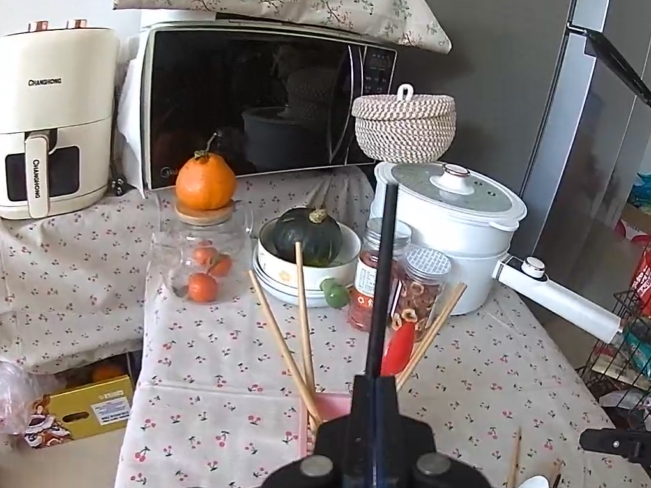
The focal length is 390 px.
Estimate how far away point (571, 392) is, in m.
0.496
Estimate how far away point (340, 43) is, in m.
0.569
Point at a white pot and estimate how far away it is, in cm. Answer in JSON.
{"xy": [460, 213], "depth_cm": 47.9}
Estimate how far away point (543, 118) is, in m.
0.650
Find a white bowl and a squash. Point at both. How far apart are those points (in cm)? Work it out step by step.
White bowl: pixel (275, 268), depth ≈ 51.0 cm
Squash: pixel (314, 227), depth ≈ 53.3 cm
Offset across the image ≈ 7.5 cm
Depth offset = 53.3 − 51.0 = 2.3 cm
Distance = √(offset across the image² + depth offset²) = √(7.5² + 2.3²) = 7.8 cm
